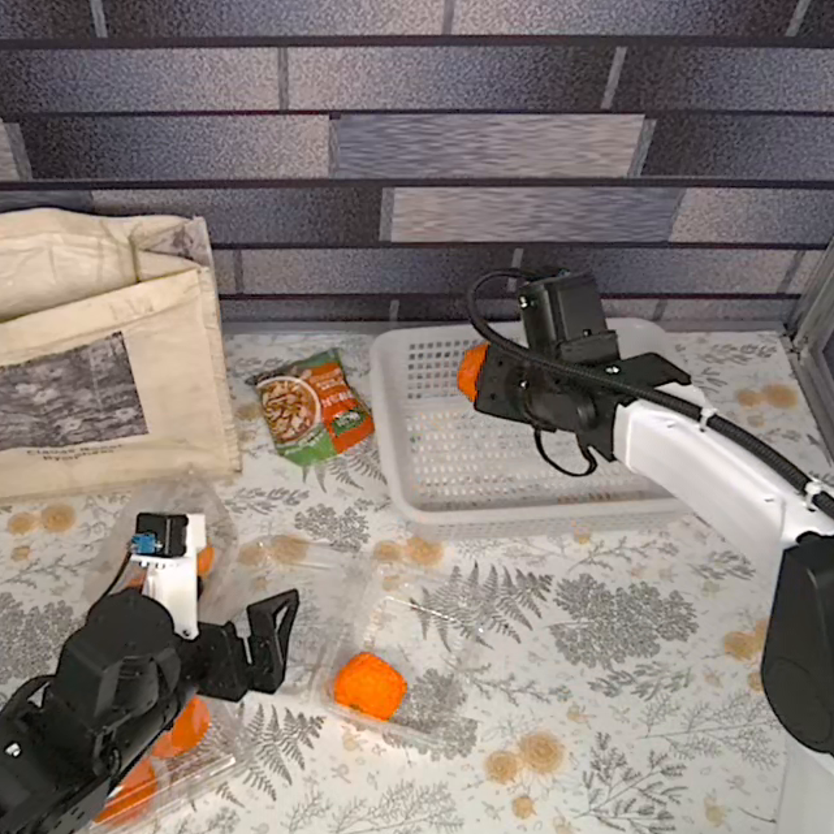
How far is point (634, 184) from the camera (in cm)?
112.4
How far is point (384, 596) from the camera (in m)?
0.99
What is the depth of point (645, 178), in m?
1.11
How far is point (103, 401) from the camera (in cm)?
97.9
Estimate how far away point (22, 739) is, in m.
0.59
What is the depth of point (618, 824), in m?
0.85
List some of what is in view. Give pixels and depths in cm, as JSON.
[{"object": "green red snack packet", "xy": [312, 413], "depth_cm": 113.4}, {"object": "cream Monet canvas tote bag", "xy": [27, 353], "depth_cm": 87.6}]
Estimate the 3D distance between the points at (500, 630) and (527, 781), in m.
0.15
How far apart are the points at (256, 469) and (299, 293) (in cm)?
26.5
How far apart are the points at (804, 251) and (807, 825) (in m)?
0.82
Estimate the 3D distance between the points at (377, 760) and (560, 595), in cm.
26.3
